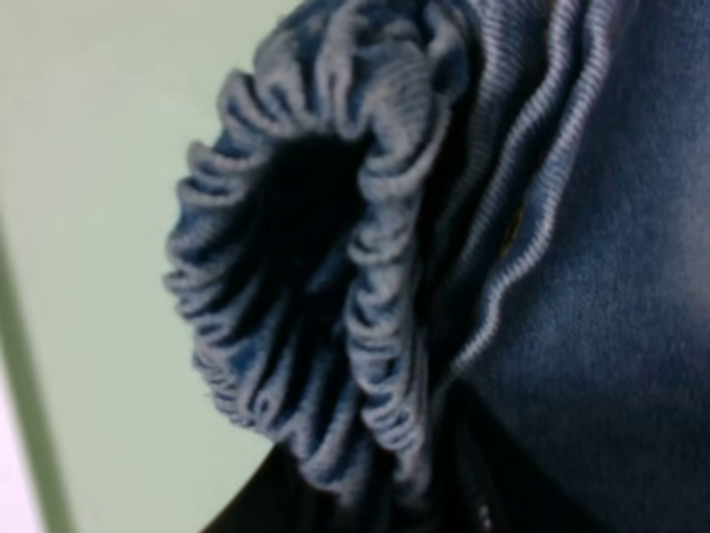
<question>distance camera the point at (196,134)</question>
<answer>0.226 m</answer>
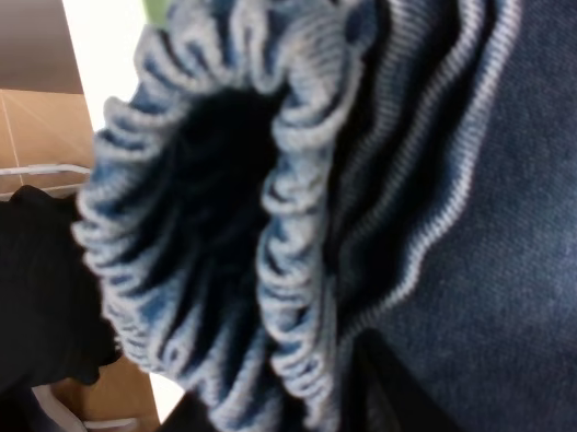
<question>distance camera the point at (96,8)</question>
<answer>0.242 m</answer>
